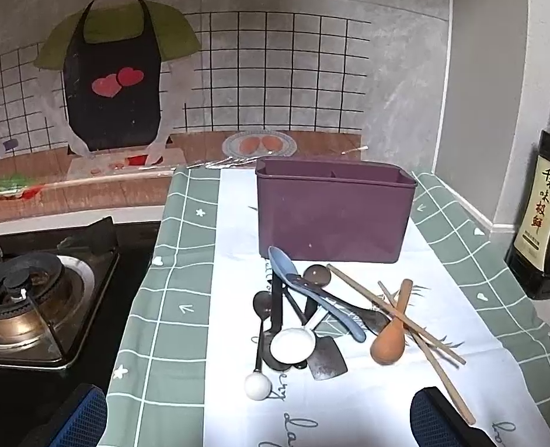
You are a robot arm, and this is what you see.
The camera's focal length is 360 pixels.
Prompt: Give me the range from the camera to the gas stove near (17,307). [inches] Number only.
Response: 11.1

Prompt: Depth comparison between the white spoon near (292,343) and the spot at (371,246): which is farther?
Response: spot at (371,246)

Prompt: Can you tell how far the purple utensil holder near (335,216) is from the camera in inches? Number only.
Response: 16.2

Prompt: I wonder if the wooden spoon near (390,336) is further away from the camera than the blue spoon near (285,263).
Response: Nope.

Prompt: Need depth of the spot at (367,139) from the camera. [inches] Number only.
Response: 22.9

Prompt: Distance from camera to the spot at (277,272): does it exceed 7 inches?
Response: Yep.

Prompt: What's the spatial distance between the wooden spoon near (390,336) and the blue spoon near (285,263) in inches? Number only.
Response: 6.0

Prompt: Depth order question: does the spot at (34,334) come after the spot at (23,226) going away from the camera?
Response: Nope.

